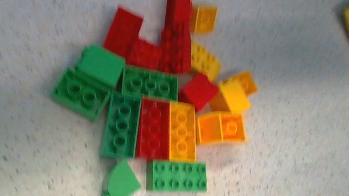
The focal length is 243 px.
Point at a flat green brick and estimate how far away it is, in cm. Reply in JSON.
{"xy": [177, 175], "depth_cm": 25.3}
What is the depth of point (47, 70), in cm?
24.8
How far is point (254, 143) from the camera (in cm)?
32.2
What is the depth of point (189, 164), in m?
0.258
